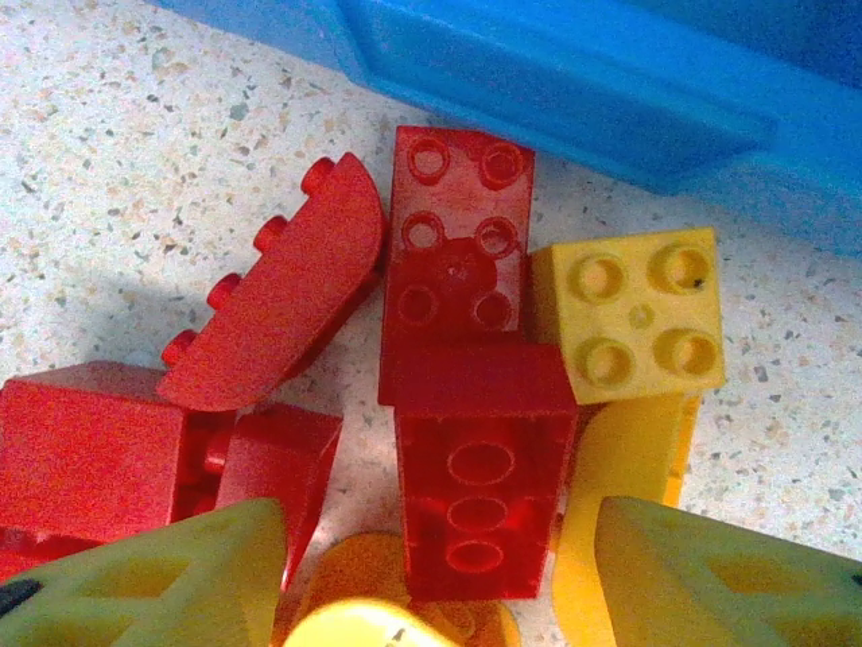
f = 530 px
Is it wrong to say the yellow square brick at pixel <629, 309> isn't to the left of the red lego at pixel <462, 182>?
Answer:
No
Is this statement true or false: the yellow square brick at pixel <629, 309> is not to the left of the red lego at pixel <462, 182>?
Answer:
True
